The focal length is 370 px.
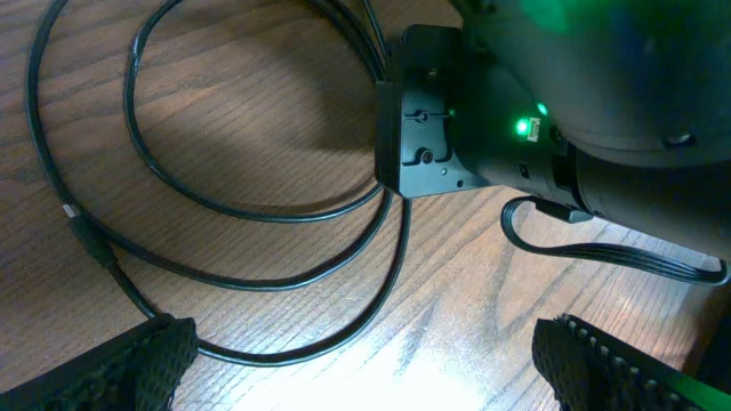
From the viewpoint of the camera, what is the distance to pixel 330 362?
20.3 centimetres

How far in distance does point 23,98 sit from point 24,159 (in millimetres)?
30

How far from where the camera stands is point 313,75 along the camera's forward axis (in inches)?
9.16

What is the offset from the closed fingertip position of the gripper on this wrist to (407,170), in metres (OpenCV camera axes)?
(0.017, -0.049, 0.060)

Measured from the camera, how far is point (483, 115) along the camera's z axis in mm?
139

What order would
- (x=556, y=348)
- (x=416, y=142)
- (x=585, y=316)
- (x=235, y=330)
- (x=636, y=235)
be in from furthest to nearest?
(x=636, y=235) > (x=585, y=316) > (x=235, y=330) > (x=416, y=142) > (x=556, y=348)

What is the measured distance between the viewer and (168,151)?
195mm

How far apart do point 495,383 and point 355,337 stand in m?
0.10

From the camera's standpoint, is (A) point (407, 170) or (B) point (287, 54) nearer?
(A) point (407, 170)

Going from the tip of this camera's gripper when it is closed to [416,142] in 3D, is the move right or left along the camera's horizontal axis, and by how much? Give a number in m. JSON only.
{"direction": "right", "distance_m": 0.021}

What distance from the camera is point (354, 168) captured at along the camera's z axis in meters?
0.23

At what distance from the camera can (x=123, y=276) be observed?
17.6cm

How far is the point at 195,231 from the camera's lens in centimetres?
19.2

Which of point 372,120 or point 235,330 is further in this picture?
point 372,120

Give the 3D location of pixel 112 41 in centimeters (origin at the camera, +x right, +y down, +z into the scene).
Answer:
(-13.6, -8.7, 19.5)

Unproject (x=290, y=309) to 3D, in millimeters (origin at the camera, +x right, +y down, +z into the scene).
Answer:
(-42, 56, 201)

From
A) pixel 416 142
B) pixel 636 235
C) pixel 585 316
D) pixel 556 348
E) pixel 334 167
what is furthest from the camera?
pixel 636 235

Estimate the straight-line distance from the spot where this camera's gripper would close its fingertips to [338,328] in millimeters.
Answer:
119

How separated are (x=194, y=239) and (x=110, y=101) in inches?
3.29

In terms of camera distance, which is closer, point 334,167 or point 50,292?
point 50,292

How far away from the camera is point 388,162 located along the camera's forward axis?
160 mm

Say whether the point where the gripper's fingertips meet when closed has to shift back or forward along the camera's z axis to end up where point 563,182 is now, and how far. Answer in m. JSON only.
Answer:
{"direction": "forward", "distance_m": 0.020}

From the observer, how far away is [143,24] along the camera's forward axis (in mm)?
202

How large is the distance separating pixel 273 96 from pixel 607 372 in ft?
0.68

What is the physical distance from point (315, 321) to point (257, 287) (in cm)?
3.7

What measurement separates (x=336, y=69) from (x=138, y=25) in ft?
0.37

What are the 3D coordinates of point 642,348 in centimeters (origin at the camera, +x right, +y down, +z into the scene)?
(21.5, 11.2, 28.8)
